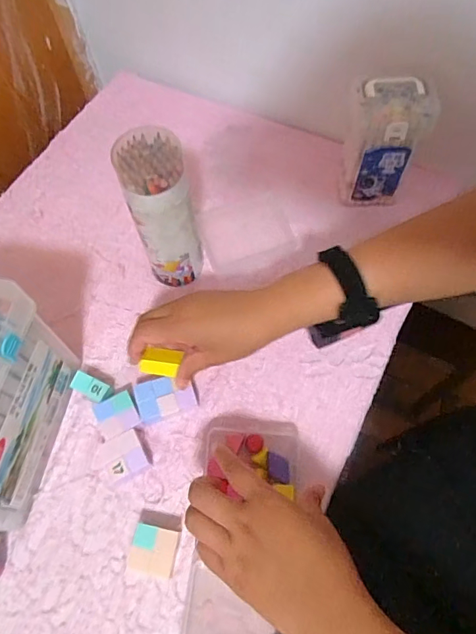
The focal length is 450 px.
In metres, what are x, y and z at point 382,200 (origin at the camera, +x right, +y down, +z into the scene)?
(0.196, -0.158, 0.609)

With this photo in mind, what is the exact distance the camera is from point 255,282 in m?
0.573

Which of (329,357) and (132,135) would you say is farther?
(329,357)

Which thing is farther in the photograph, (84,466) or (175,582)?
(84,466)

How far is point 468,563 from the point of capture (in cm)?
42.1

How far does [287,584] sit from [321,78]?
60.9 cm

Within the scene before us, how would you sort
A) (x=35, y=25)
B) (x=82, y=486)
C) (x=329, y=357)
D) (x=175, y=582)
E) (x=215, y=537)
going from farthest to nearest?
(x=35, y=25)
(x=329, y=357)
(x=82, y=486)
(x=175, y=582)
(x=215, y=537)

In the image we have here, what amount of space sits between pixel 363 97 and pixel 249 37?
282 mm

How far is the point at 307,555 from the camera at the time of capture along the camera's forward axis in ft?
1.007

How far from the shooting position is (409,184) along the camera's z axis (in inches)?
25.86

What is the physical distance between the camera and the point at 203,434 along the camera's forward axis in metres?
0.475

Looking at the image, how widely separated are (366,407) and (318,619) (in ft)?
0.783

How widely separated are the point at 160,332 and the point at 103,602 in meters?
0.257

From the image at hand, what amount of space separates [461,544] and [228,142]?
23.46 inches

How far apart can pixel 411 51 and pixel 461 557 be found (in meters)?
0.548

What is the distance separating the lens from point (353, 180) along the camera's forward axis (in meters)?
0.570

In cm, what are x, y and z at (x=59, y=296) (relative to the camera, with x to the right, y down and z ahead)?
(-22.5, -2.6, 56.4)

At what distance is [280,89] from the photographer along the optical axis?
2.243ft

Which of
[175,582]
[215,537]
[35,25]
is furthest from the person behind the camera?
[35,25]

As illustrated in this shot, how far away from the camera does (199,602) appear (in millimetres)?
409

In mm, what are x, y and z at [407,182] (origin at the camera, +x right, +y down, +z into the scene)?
(246, -196, 656)

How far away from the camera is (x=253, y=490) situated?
0.350 metres
